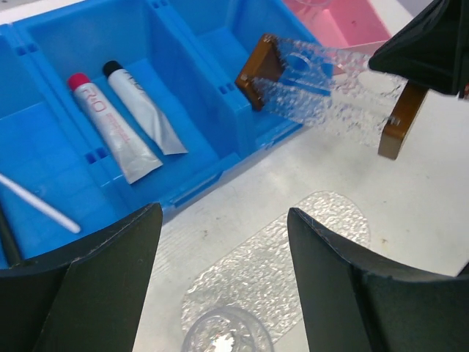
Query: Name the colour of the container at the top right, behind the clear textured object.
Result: Pink.
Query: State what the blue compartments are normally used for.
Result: They are used for storing and sorting items.
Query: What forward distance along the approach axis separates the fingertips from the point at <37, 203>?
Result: about 9.7 cm
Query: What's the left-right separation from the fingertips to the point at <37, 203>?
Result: 21.7 cm to the left
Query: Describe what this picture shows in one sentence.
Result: Black gripper fingers reach over a pale work surface with a clear round object and a patch of bumpy translucent material, beside blue bins holding two tubes and other items, while another black gripper holds a clear textured object with brown ends.
